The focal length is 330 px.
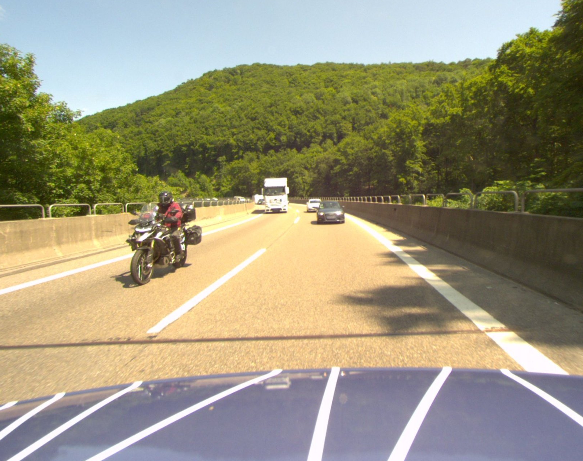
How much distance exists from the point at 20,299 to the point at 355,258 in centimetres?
673

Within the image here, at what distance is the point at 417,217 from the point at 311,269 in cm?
560

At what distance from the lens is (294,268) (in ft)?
26.5

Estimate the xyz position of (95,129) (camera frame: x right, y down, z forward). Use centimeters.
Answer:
(-1295, -694, 2396)

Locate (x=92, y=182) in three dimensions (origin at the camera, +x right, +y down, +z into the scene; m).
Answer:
(-10.06, -2.59, 18.62)

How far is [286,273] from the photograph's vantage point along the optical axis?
301 inches

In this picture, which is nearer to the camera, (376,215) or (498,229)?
(498,229)

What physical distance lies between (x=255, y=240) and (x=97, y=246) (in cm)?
541

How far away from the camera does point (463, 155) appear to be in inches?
1913

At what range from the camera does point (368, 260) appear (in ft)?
26.4

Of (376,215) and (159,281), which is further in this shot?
(376,215)

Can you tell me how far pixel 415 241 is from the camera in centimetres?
1061

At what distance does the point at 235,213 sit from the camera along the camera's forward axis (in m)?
32.6

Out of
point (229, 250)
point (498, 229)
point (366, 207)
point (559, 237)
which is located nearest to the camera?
point (559, 237)

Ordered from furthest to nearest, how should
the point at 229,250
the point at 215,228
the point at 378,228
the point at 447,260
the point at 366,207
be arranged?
1. the point at 366,207
2. the point at 215,228
3. the point at 378,228
4. the point at 229,250
5. the point at 447,260

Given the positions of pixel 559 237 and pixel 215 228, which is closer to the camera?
pixel 559 237

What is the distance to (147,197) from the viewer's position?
93.5 ft

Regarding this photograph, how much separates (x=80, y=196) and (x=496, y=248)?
62.1ft

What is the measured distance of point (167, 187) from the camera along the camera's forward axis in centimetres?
3014

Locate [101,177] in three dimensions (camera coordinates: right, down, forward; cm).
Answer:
(-1145, -337, 2210)

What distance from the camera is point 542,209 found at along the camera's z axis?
913 inches

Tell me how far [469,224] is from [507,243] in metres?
1.72

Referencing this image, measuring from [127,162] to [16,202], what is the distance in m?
11.6
